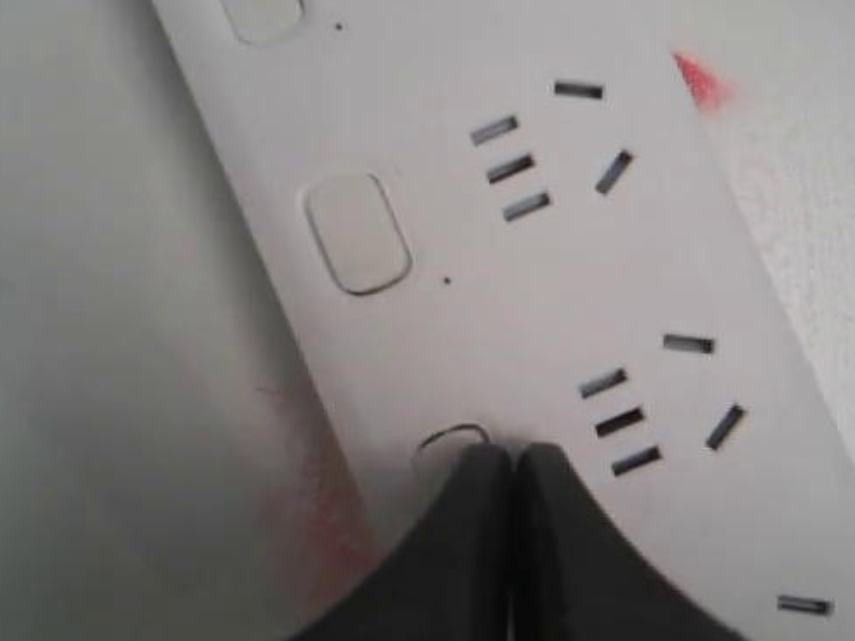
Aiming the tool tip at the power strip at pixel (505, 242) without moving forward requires 0.001 meters to the left and 0.037 meters up.
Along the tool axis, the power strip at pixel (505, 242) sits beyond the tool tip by 0.026 meters.
